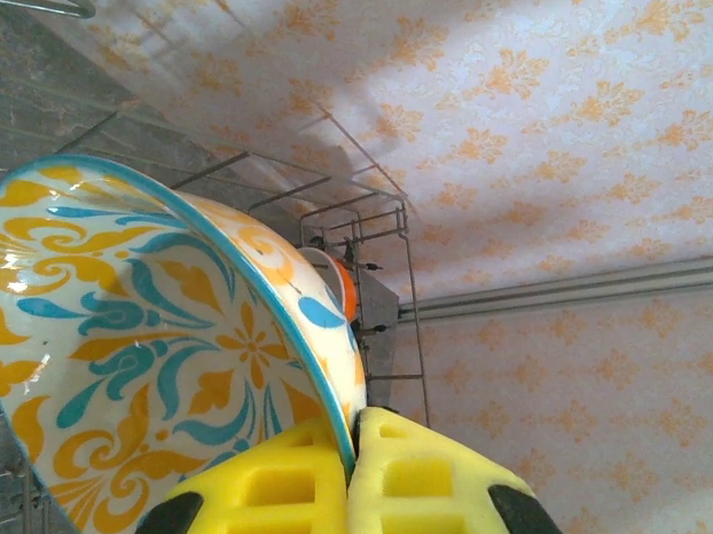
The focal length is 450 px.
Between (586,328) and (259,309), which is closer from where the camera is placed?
(259,309)

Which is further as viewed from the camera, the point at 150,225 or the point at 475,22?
the point at 475,22

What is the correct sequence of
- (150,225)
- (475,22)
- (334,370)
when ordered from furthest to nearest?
(475,22) → (150,225) → (334,370)

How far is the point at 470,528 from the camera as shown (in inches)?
2.25

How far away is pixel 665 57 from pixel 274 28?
0.332 m

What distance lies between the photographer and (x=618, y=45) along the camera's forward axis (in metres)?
0.371

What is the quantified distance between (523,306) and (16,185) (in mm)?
749

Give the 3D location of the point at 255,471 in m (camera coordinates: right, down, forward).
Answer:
(-0.016, 0.032, 0.069)

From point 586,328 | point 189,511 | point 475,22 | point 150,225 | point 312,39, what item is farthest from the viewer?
point 586,328

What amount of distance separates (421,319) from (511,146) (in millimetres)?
448

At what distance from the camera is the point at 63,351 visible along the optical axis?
0.141m

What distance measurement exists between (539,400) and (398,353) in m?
0.274

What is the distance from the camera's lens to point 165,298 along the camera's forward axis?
0.148 meters

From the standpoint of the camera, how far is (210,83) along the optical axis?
18.02 inches

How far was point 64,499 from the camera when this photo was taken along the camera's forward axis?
13.3 centimetres

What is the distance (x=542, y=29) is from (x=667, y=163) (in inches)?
8.89

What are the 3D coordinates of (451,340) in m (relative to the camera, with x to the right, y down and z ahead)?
(0.173, 0.135, 0.825)

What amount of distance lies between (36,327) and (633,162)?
1.778 feet

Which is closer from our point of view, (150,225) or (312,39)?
(150,225)

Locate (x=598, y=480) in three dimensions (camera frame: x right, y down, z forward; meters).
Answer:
(0.327, 0.288, 0.603)

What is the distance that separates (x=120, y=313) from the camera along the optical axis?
147mm

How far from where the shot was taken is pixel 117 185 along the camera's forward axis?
0.107 metres

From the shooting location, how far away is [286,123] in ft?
1.632
